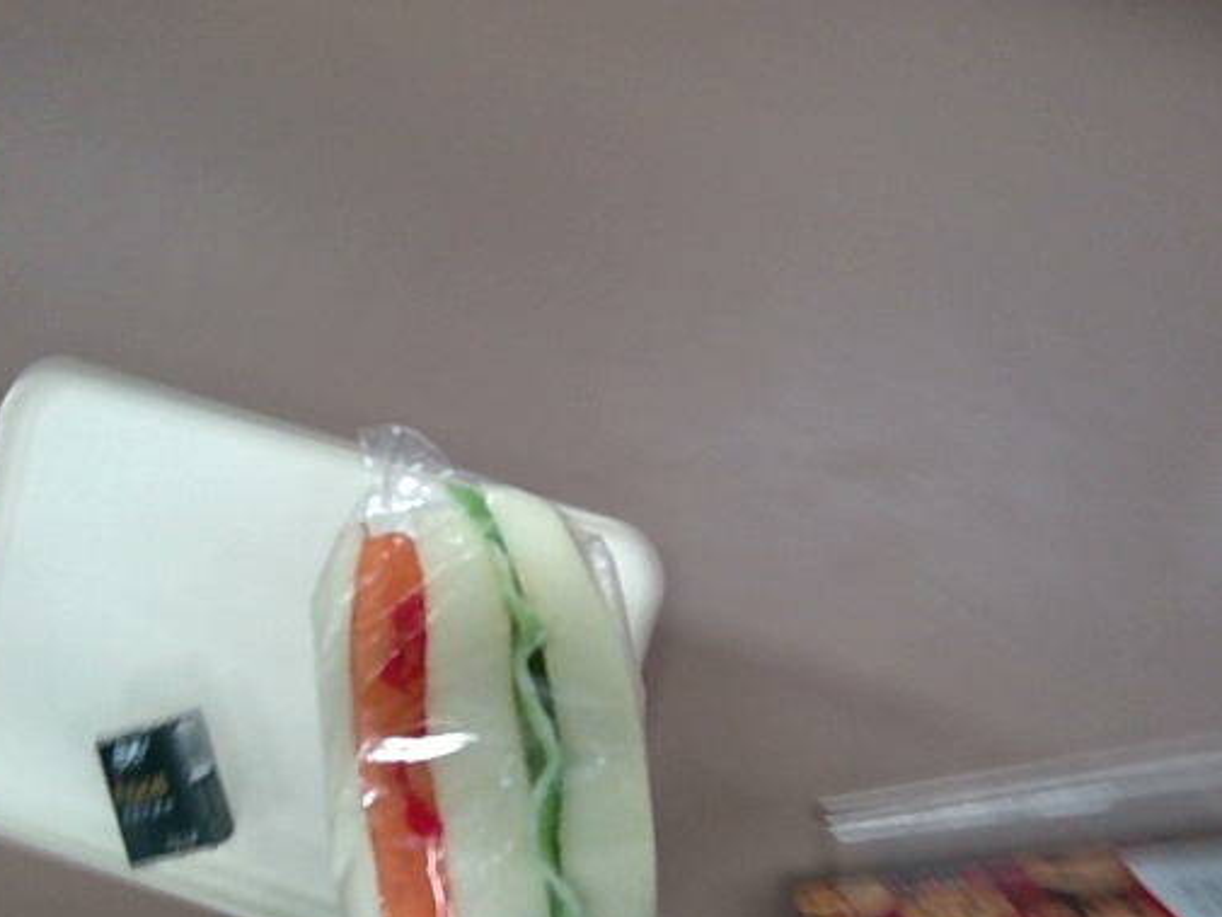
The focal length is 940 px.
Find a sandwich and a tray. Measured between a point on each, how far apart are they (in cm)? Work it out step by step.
Sandwich: pixel (502, 802), depth ≈ 11.3 cm
Tray: pixel (129, 569), depth ≈ 50.6 cm
Difference in the image plane ≈ 24.5 cm
Depth difference = 50.6 - 11.3 = 39.3 cm
Straight-line distance = √(difference in the image plane² + depth difference²) = √(24.5² + 39.3²) = 46.3 cm
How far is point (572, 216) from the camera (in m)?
0.468
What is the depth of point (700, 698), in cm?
47.3
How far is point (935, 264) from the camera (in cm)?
44.8
